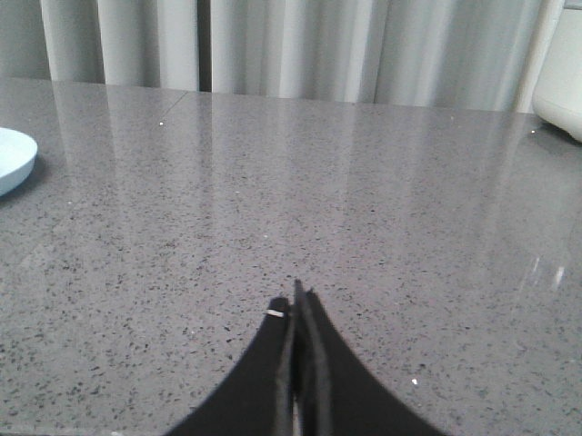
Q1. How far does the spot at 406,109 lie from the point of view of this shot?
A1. 73.3 cm from the camera.

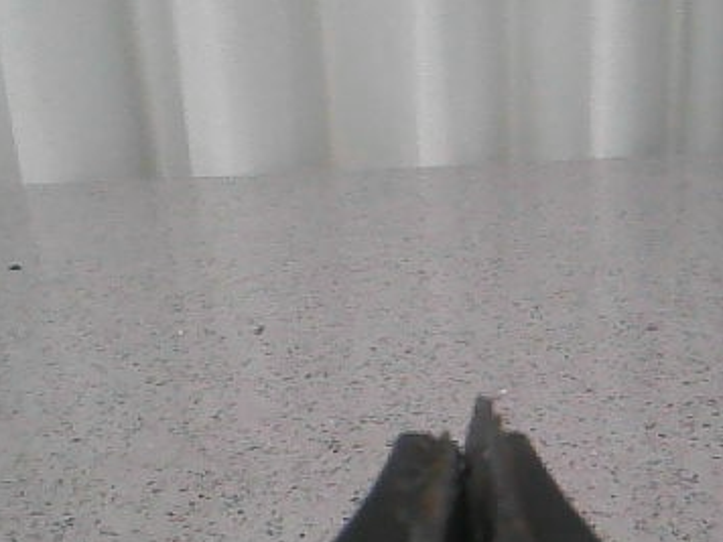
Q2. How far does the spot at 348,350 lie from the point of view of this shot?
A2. 42.8 cm from the camera.

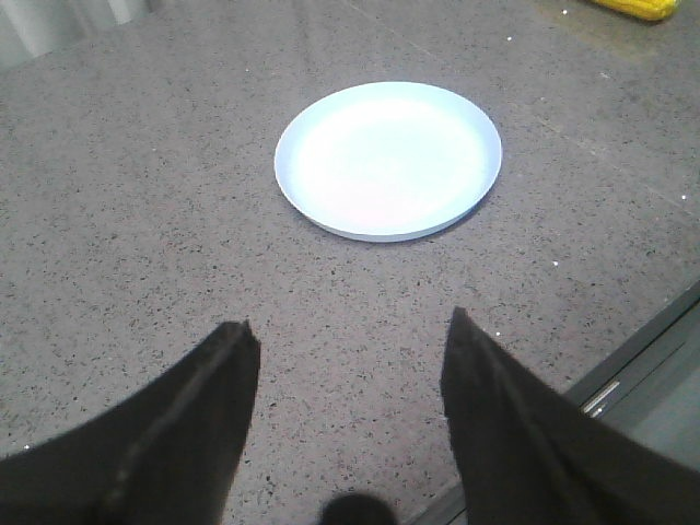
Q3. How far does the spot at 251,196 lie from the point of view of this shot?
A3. 44.4 cm from the camera.

